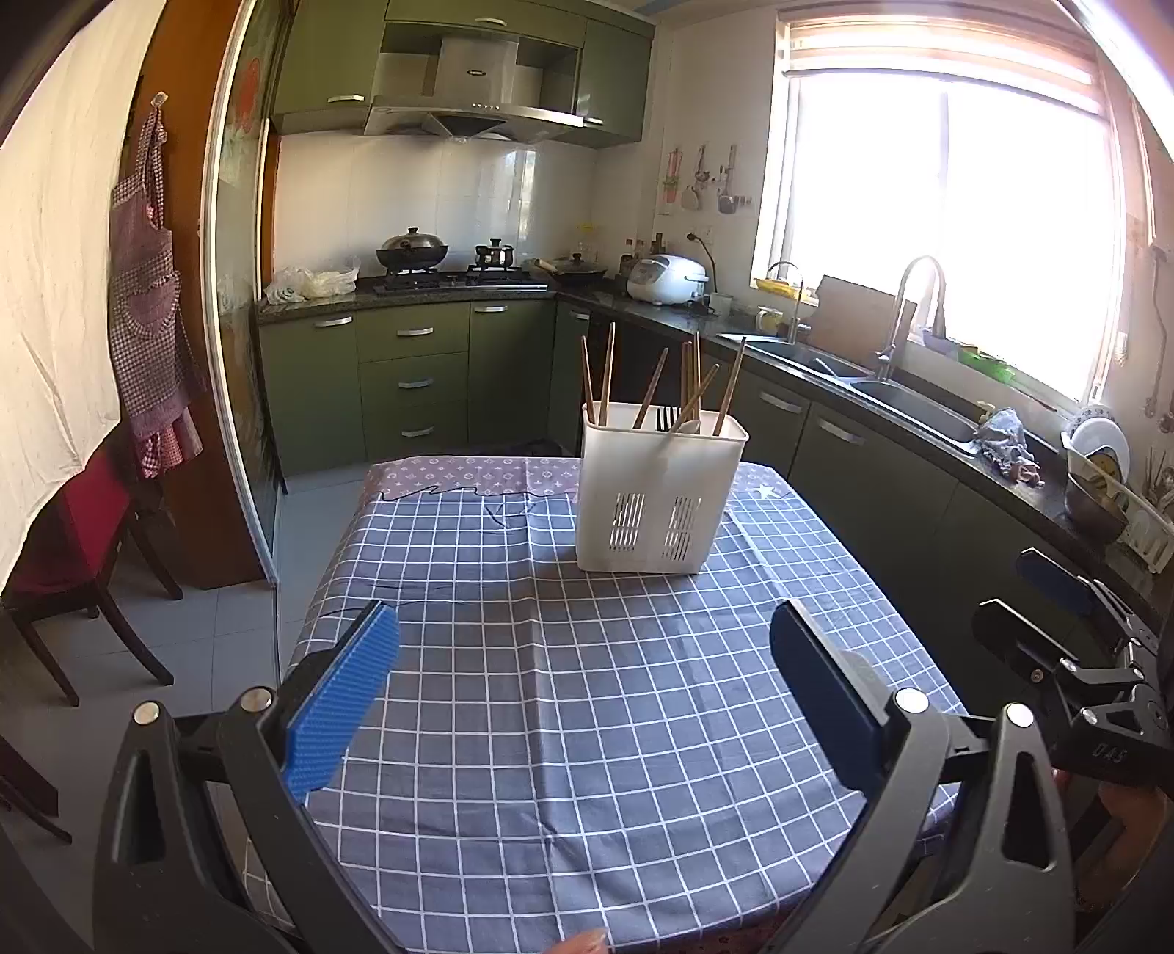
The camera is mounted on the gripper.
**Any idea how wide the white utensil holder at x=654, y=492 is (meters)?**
Probably around 0.137 m.

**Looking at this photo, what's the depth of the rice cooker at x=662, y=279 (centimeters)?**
Somewhere near 164.6 cm.

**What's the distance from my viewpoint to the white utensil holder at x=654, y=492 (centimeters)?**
Maybe 39.5 cm.

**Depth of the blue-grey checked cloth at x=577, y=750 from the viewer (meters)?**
I'd estimate 0.275 m.

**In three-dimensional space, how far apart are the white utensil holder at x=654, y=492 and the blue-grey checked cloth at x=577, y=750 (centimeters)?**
About 22.4 cm apart.

